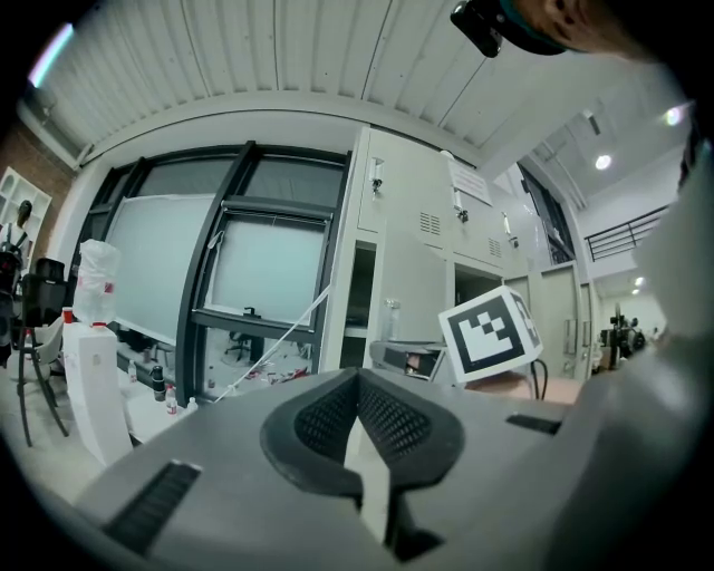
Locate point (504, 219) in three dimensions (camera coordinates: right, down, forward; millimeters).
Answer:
(630, -285, 551)

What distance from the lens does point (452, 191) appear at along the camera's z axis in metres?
0.500

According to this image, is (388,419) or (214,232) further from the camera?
(214,232)

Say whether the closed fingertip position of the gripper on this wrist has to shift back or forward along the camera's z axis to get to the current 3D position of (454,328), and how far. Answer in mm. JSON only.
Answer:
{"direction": "forward", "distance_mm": 25}

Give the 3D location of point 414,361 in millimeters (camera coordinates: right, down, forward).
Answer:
(65, 85, 174)

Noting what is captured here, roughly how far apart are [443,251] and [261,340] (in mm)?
1292

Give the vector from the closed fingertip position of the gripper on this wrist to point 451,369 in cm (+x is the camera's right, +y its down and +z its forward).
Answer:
(7.6, 2.0, 1.9)

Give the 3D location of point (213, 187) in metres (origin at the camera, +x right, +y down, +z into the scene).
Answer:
(-1.256, -0.871, 1.103)

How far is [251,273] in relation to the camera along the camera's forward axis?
106.3cm

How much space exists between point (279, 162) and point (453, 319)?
188.4 cm

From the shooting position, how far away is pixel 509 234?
0.537m

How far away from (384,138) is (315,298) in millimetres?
940

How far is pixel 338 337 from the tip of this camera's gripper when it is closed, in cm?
25.0

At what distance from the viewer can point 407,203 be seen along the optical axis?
1.467 ft

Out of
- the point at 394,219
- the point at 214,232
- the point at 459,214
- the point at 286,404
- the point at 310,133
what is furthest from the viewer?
the point at 310,133

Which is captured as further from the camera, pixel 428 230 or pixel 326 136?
pixel 326 136

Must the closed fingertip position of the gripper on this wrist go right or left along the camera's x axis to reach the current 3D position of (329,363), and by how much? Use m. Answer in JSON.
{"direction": "left", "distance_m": 0.063}

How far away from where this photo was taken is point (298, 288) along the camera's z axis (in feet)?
3.641

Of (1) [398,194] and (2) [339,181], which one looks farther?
(2) [339,181]

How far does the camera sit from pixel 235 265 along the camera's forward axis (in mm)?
1047

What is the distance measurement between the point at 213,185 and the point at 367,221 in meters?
1.645

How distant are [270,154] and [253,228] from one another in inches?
33.42

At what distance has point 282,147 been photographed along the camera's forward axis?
1226 mm

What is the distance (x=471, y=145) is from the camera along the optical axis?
119.4cm

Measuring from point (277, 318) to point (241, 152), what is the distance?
1.484 meters

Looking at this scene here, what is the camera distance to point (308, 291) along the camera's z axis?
1.120m

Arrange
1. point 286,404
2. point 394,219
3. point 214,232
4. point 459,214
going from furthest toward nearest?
point 214,232 → point 459,214 → point 394,219 → point 286,404
